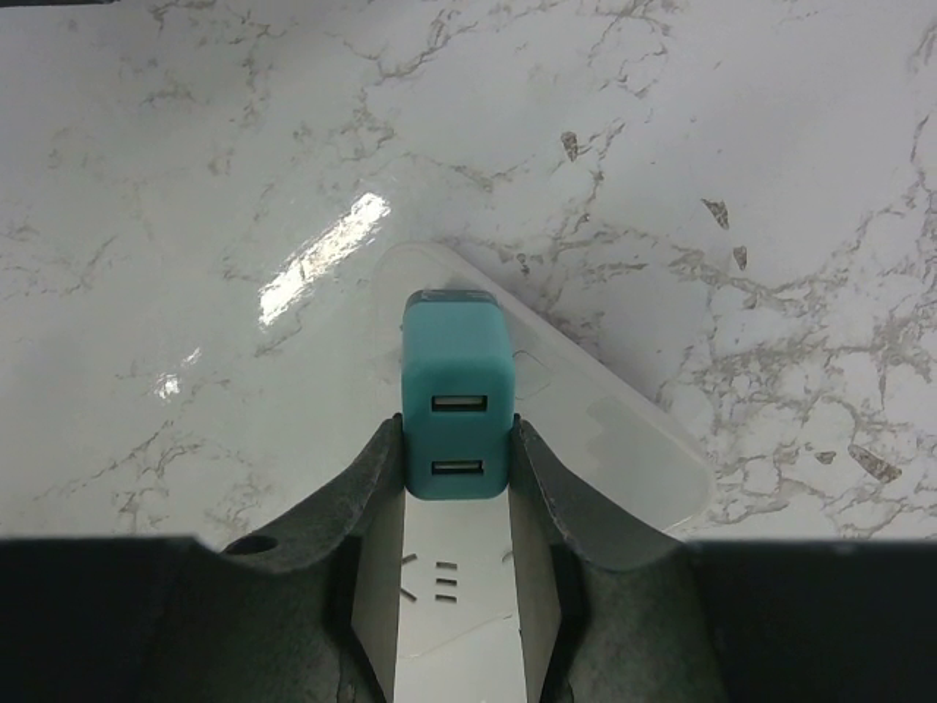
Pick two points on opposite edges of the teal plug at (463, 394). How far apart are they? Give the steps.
True size: about 2.5 cm
Edges: (403, 394), (513, 394)
Size in pixels = 513 - 403 = 110 px
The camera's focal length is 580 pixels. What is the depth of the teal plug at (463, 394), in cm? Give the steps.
Depth = focal length * true size / size in pixels = 580 * 2.5 / 110 = 13.2 cm
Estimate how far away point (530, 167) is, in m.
0.21
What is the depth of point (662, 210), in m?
0.22
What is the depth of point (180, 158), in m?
0.21
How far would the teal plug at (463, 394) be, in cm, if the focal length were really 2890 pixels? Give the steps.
Depth = focal length * true size / size in pixels = 2890 * 2.5 / 110 = 65.7 cm
